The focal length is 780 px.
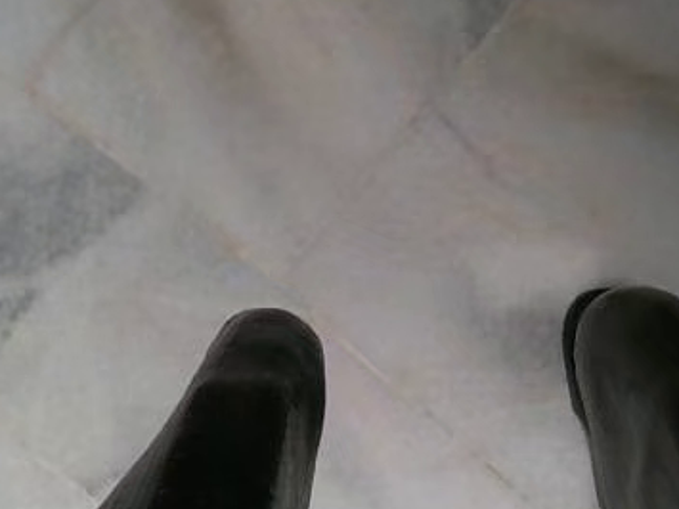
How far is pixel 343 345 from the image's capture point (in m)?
0.642

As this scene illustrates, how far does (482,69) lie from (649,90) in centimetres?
13.4

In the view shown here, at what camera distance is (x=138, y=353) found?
2.200ft

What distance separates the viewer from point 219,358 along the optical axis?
8.7 centimetres

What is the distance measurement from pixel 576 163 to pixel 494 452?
0.246m

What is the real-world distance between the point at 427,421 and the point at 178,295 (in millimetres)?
236

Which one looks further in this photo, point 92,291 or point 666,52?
point 92,291

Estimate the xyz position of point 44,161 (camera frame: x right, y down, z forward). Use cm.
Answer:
(-25.3, -7.8, 68.5)

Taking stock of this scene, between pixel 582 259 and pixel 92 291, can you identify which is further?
pixel 92 291

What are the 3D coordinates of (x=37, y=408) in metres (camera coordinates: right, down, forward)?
(-0.266, 0.137, 0.686)

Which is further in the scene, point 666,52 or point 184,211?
point 184,211

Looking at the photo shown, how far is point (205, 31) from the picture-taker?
2.176 feet

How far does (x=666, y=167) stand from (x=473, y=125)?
0.159m

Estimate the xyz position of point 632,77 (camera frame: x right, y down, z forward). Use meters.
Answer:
(0.233, -0.141, 0.608)

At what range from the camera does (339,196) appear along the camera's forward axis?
0.644m

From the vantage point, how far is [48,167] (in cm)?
68.4

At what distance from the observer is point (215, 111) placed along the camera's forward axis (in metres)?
0.661

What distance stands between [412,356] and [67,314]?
0.301m

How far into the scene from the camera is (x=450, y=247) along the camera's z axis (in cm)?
62.9

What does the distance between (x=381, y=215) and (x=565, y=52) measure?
197 millimetres

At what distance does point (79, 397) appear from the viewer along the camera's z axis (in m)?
0.679
